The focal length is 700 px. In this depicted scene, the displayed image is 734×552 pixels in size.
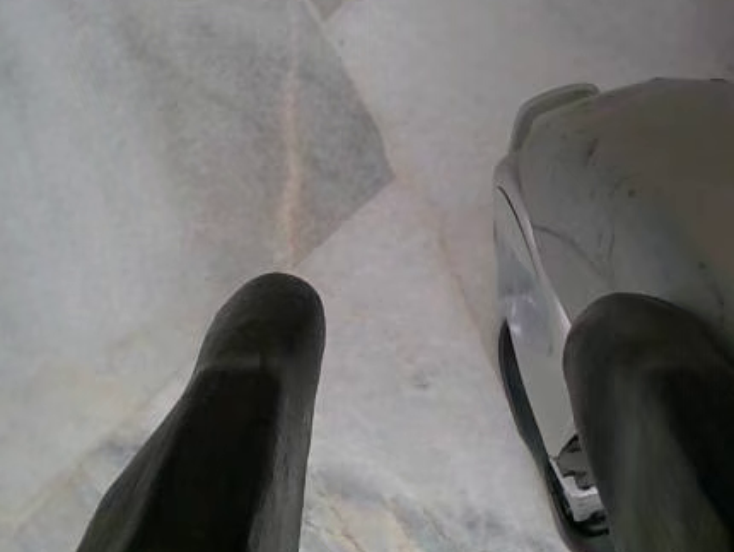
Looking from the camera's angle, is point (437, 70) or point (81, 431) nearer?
point (437, 70)

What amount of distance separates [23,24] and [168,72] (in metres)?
0.127

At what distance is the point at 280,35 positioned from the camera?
0.526 m

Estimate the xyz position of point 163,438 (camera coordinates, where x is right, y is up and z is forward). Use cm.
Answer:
(-1.9, -1.6, 6.7)

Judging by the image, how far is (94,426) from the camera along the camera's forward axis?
570mm

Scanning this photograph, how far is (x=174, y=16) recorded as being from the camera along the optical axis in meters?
0.540

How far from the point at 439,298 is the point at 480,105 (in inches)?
5.66

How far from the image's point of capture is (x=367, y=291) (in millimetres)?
524

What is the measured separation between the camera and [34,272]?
1.879ft

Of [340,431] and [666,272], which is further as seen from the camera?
[340,431]

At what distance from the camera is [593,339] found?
0.091 metres

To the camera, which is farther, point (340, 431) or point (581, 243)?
point (340, 431)

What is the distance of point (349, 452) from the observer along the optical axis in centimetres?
53.1

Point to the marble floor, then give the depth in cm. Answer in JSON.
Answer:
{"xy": [74, 149], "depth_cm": 56.1}

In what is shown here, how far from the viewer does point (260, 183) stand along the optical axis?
534 millimetres

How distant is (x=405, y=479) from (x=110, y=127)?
1.171ft

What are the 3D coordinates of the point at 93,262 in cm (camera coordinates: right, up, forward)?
(-21.7, 1.0, 56.3)

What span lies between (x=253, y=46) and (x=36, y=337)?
292 mm
